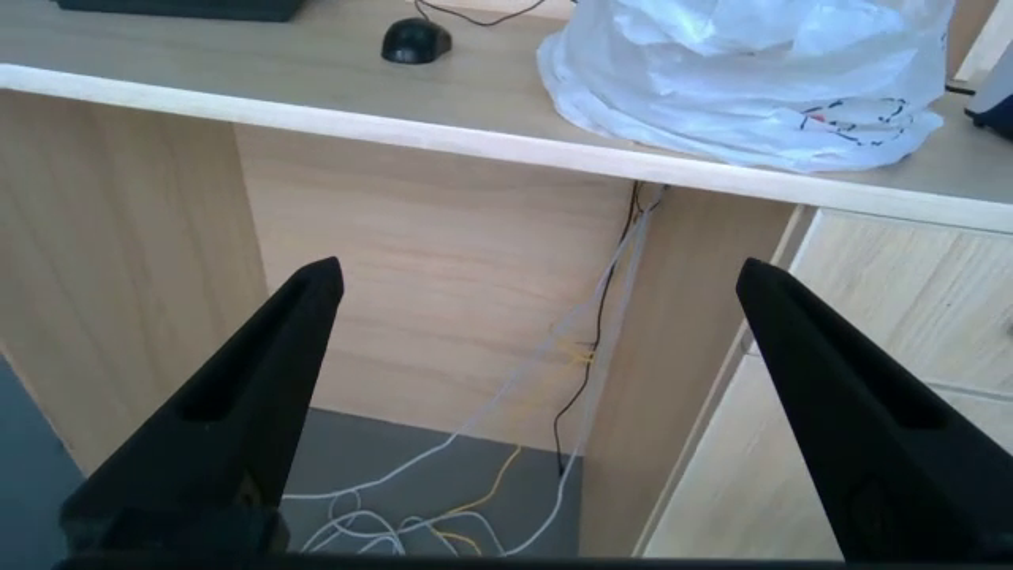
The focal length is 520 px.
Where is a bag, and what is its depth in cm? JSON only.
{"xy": [744, 72], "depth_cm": 28.7}
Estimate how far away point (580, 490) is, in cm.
112.9
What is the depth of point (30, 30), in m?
0.468
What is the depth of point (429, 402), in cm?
120.1
